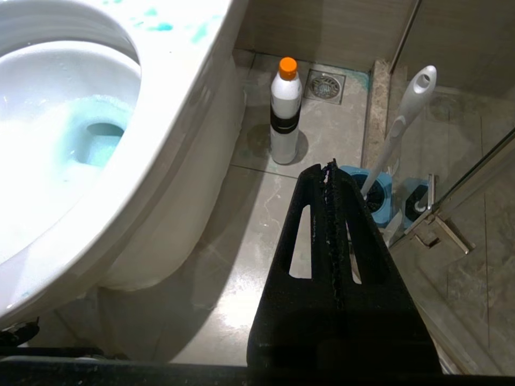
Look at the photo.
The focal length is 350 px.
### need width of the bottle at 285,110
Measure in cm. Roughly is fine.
~6 cm

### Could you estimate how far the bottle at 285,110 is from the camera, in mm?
~639 mm

